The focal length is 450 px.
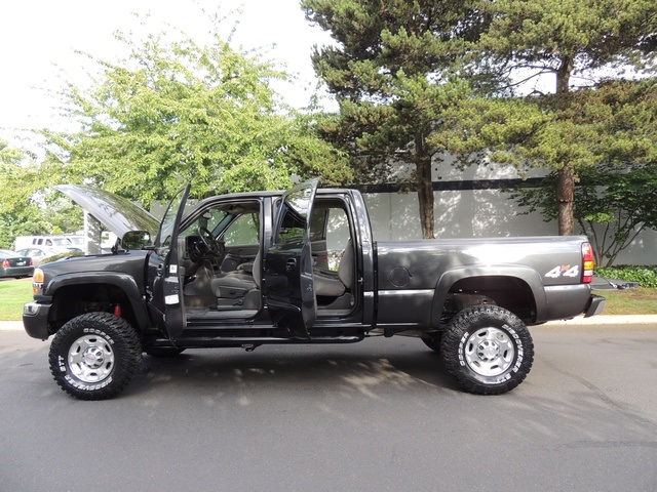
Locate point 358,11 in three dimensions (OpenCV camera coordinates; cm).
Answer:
(75, -582, 1120)

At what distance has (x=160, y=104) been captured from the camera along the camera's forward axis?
10.2m

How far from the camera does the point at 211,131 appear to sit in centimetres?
1027

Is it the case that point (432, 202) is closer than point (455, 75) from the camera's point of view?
No

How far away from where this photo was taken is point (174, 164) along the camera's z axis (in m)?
10.5

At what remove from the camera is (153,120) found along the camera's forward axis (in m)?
11.0

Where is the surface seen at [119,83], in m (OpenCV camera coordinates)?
(-5.22, -4.06, 11.28)

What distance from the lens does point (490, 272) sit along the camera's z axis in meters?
4.30

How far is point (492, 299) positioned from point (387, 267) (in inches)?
52.3

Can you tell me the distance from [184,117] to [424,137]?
19.0ft

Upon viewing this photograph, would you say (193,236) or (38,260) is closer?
(193,236)

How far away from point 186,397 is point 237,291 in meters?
1.14

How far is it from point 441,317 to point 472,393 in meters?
0.77

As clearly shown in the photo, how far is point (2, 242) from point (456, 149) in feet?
153

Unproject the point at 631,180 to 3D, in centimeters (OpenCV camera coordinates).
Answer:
(787, -169, 1172)

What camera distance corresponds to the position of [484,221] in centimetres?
1462

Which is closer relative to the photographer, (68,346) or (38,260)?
(68,346)

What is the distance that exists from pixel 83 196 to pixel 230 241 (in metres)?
1.70

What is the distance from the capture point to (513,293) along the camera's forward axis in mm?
4820

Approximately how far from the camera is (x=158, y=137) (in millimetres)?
10023

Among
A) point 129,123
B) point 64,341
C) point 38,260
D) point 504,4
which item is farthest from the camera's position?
point 38,260

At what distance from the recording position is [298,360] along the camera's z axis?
5598 millimetres

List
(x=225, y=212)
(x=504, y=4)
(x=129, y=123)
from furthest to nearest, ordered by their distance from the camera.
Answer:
(x=129, y=123), (x=504, y=4), (x=225, y=212)
